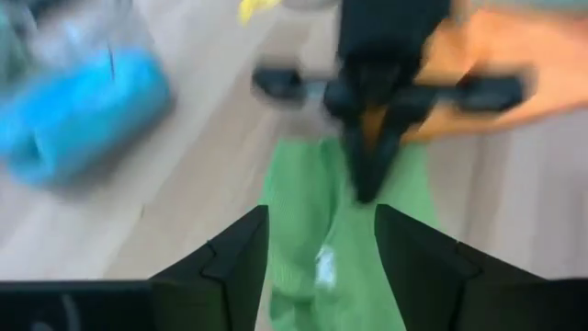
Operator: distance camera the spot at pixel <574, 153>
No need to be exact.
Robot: around 23 cm
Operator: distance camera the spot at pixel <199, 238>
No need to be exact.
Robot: around 23 cm
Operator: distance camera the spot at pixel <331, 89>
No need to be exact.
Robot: around 20 cm
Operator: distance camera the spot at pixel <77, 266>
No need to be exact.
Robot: around 23 cm
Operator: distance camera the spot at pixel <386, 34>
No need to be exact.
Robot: around 17 cm
